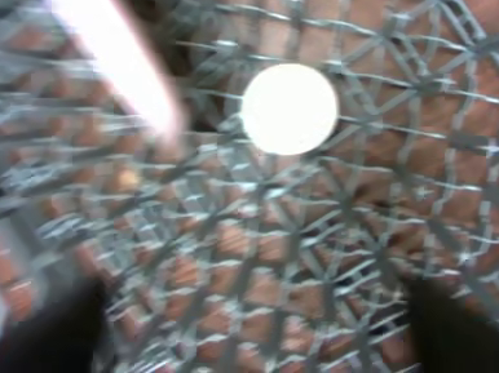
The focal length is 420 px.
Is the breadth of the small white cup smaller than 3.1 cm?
no
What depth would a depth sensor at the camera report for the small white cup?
Roughly 26.4 cm from the viewpoint.
